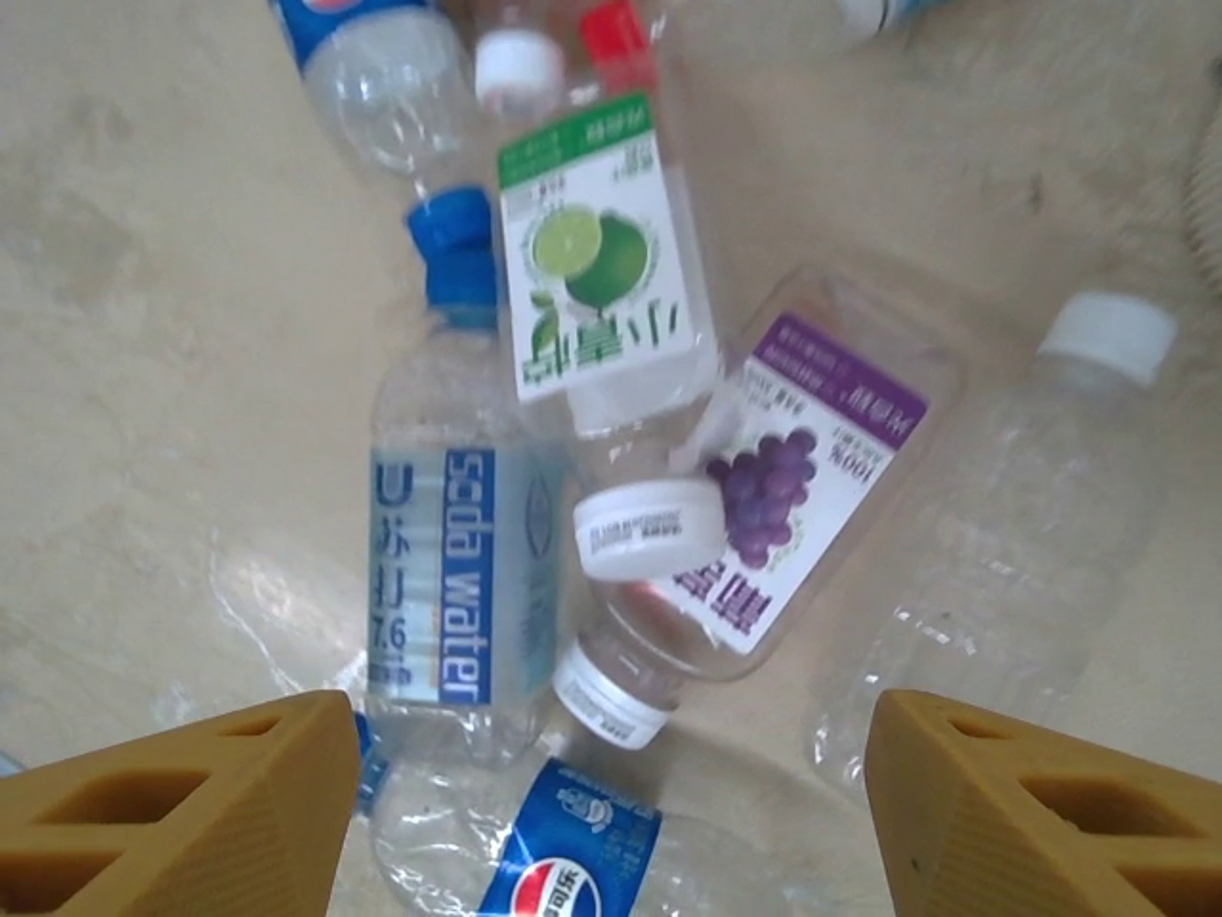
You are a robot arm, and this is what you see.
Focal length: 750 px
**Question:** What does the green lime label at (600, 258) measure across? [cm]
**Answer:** 5.7

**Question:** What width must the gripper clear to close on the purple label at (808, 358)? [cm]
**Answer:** 1.7

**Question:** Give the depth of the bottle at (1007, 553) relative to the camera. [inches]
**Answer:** 8.1

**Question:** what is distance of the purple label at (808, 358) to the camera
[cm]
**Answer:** 22.6

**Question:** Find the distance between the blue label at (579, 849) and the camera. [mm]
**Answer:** 221

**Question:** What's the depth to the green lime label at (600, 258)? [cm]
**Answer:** 21.6

